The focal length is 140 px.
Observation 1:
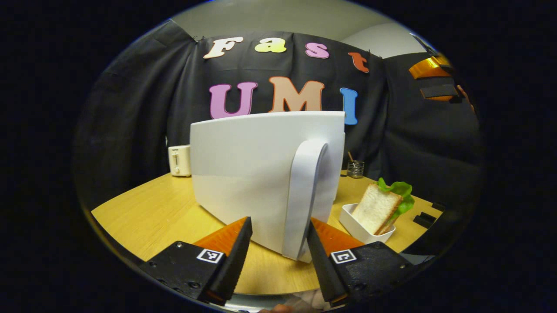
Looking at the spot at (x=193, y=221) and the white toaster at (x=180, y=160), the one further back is the white toaster at (x=180, y=160).
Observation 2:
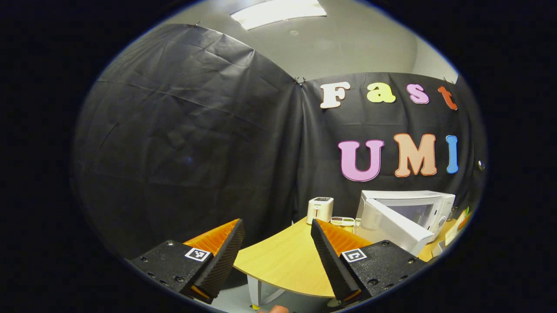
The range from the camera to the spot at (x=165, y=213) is 31.5cm.
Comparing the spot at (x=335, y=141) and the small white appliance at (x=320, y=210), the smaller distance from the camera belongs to the small white appliance at (x=320, y=210).
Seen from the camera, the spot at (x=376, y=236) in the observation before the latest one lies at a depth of 14.9cm.
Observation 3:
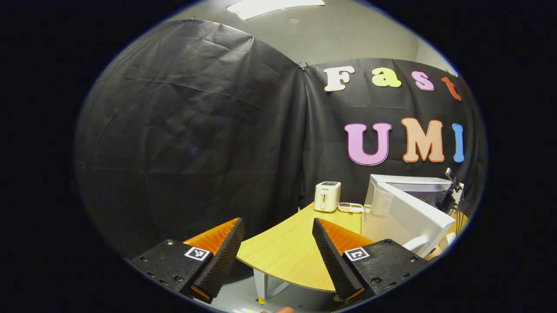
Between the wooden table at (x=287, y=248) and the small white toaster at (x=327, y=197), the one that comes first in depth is the wooden table.
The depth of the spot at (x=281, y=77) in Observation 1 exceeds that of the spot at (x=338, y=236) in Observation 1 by 60.8cm.
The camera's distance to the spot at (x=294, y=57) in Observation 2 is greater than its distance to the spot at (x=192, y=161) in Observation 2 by 82.3cm.
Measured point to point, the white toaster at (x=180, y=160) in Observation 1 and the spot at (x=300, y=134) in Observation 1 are 64.1cm apart.
